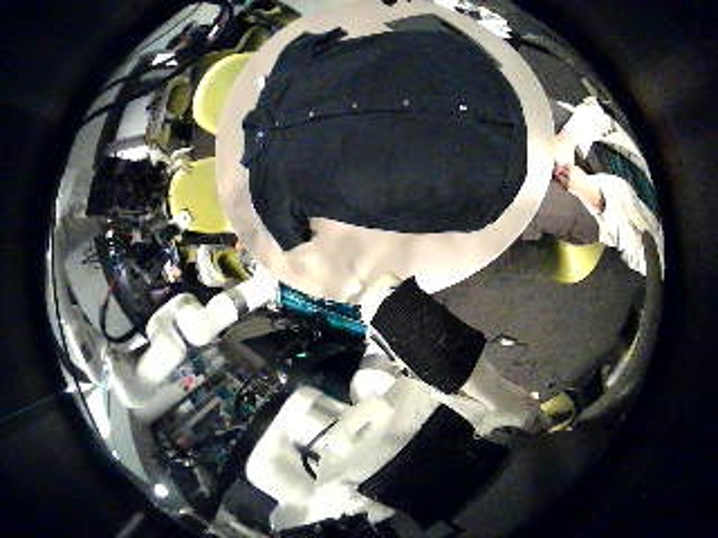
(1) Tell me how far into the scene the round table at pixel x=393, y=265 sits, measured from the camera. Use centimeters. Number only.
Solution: 30.8
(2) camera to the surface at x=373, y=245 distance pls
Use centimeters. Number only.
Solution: 31.2
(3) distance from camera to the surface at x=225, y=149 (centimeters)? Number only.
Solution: 39.5
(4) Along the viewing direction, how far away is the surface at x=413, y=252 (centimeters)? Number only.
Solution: 28.5
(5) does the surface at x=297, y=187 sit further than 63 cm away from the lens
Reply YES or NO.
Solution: NO
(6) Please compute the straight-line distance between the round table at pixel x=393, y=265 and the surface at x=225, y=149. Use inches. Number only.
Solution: 24.7
